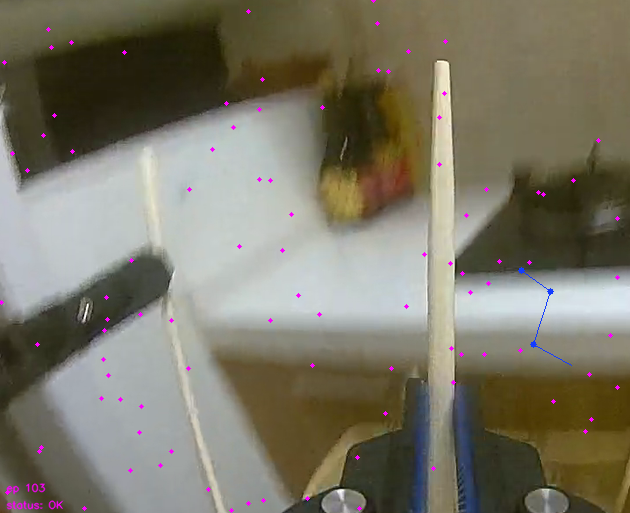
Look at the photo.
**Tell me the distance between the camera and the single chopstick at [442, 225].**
0.150 meters

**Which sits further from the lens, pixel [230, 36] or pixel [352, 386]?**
pixel [230, 36]

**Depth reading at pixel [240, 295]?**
0.795 meters

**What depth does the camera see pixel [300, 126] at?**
0.971 meters

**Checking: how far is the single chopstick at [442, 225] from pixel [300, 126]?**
0.854 meters

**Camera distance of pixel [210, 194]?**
0.804 meters

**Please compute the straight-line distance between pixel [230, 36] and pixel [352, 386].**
0.952 meters

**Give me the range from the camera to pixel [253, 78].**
1.021 meters

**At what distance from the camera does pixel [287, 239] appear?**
0.932 meters

